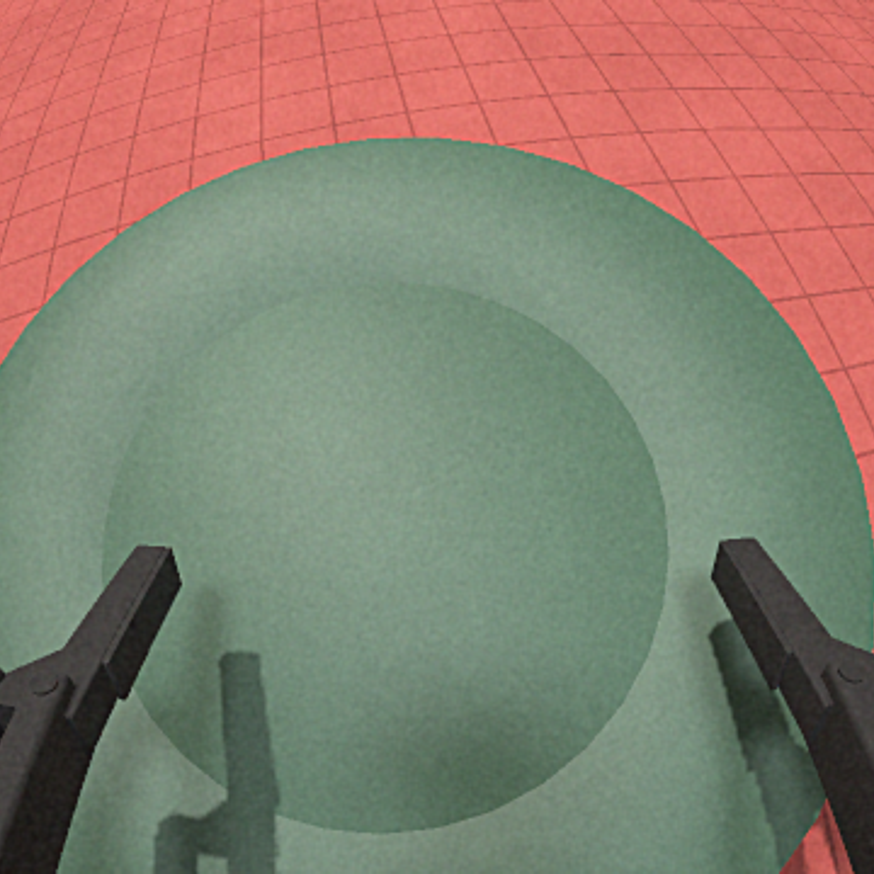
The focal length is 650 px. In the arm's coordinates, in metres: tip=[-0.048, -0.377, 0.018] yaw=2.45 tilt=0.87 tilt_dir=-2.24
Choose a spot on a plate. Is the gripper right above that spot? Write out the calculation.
Plate: pixel (413, 525)
Spot straight below the gripper: (449, 597)
Offset right in the picture ≈ -0.008 m
Offset up in the picture ≈ 0.016 m
Picture right, in the arm's axes = (cos(yaw), sin(yaw)) = (cos(2.45), sin(2.45)) = (-0.770, 0.638)
Picture up, in the arm's axes = (-sin(yaw), cos(yaw)) = (-0.638, -0.770)
Move = offset right * picture right + offset up * picture up = -0.008 * (-0.770, 0.638) + 0.016 * (-0.638, -0.770) = (-0.004, -0.017) m
Goal = tip + move = (-0.048, -0.377) + (-0.004, -0.017) = (-0.052, -0.394) m
Length of the move = sqrt((-0.004)^2 + (-0.017)^2) = 0.017 m
Lined up (within 0.02 m)? 0.017 < 0.02, so yes
